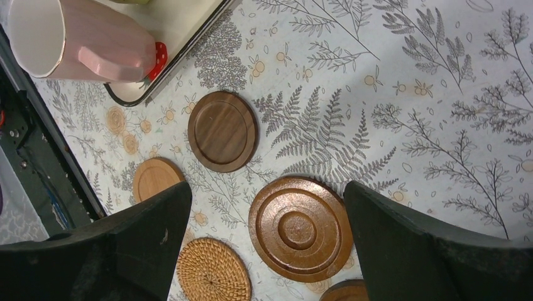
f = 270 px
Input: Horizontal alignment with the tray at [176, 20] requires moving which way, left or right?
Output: left
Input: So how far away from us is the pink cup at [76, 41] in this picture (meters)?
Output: 0.227
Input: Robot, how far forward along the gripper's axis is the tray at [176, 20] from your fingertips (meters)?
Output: 0.233
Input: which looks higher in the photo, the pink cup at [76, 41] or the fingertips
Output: the pink cup at [76, 41]
